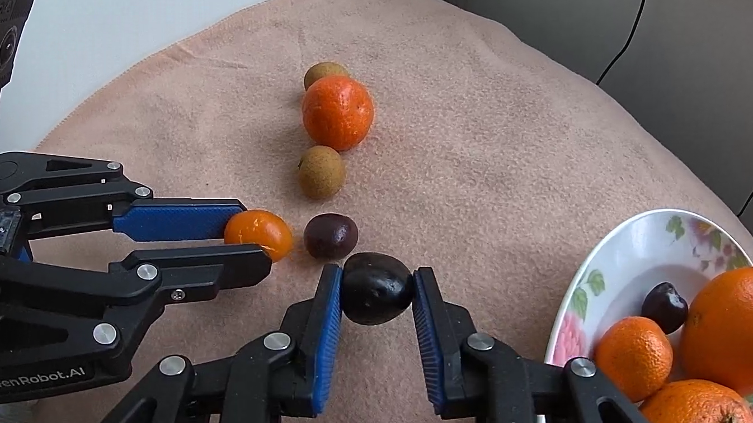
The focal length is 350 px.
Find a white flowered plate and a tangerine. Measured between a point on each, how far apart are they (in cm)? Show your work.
White flowered plate: pixel (593, 299), depth ≈ 11.4 cm
Tangerine: pixel (338, 109), depth ≈ 17.3 cm
Gap across the image ≈ 13.7 cm
Depth gap = 17.3 − 11.4 = 5.9 cm
Total distance = √(gap across the image² + depth gap²) = √(13.7² + 5.9²) = 14.9 cm
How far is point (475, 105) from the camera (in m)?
0.215
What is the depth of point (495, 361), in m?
0.070
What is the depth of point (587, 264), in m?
0.115
